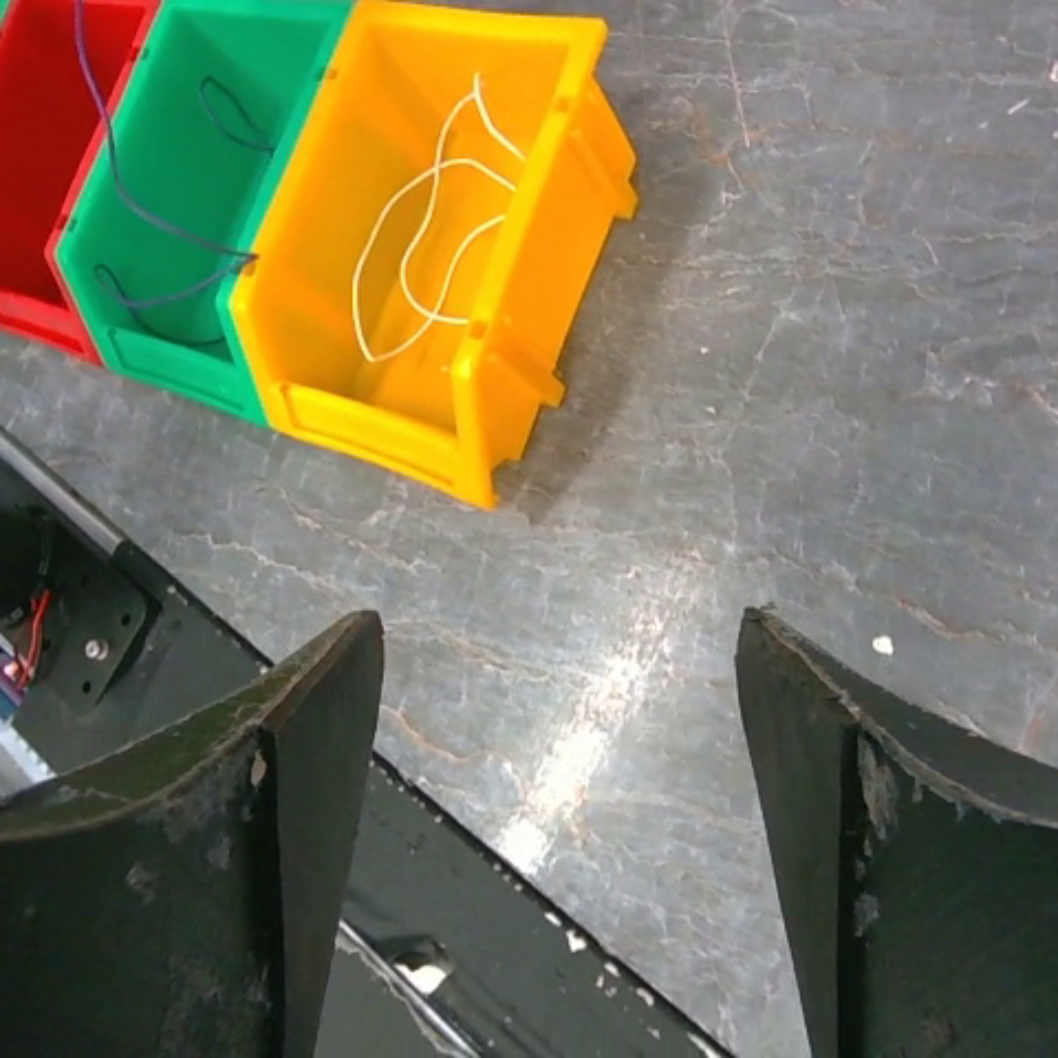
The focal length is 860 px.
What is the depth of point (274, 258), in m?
0.35
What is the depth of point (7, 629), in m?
0.46
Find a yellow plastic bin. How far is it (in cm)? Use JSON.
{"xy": [512, 303], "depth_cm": 31.6}
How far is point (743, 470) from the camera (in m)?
0.34
